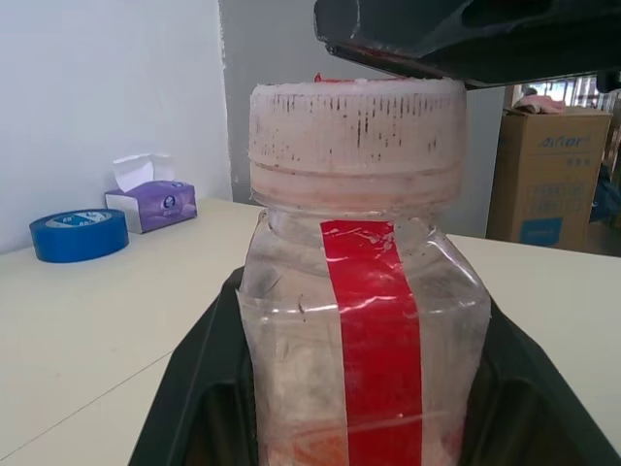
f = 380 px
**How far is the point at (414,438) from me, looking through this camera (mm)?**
60 millimeters

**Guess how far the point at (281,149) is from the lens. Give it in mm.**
61 millimeters

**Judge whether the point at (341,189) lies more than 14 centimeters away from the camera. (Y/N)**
N

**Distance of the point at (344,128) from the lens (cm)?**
5.7 centimeters

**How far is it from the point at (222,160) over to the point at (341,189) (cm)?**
85.3 centimeters

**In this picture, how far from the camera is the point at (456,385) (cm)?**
6.1 centimeters

